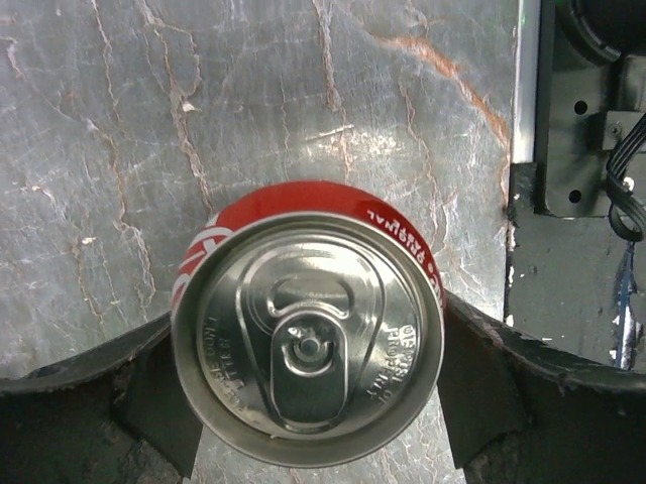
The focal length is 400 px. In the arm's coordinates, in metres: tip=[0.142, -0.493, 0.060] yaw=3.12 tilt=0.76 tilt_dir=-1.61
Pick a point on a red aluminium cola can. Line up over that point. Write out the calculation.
Red aluminium cola can: pixel (308, 338)
Where the gripper would land: (322, 292)
Offset right in the picture: about -0.003 m
Offset up in the picture: about 0.006 m (measured parallel to the ground, though from here the point appears below the landing spot)
Picture right, in the arm's axes = (cos(yaw), sin(yaw)) = (cos(3.12), sin(3.12)) = (-1.000, 0.022)
Picture up, in the arm's axes = (-sin(yaw), cos(yaw)) = (-0.022, -1.000)
Move = offset right * picture right + offset up * picture up = -0.003 * (-1.000, 0.022) + 0.006 * (-0.022, -1.000) = (0.003, -0.006) m
Target = tip + move = (0.142, -0.493) + (0.003, -0.006) = (0.145, -0.499) m
Distance to move = sqrt(0.003^2 + (-0.006)^2) = 0.007 m
Lined up to begin with (within 0.02 m)? 0.007 < 0.02, so yes
